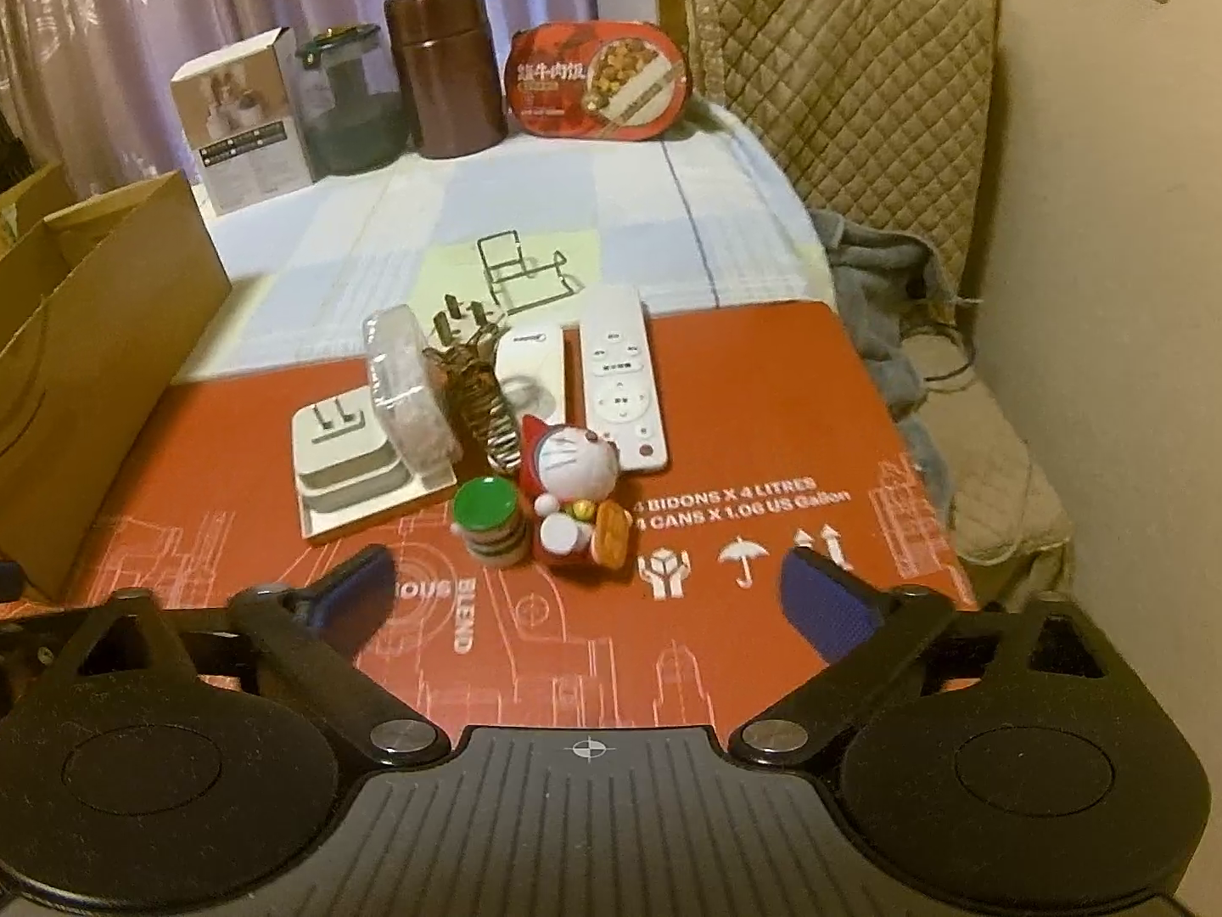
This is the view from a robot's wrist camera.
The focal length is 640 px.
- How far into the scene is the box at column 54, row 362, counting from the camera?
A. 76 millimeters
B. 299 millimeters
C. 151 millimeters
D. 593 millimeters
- B
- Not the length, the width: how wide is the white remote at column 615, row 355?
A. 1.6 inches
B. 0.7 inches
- A
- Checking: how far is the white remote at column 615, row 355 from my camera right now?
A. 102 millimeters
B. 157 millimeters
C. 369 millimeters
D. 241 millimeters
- C
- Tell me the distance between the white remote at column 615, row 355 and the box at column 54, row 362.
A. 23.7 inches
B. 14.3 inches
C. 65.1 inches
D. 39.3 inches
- B
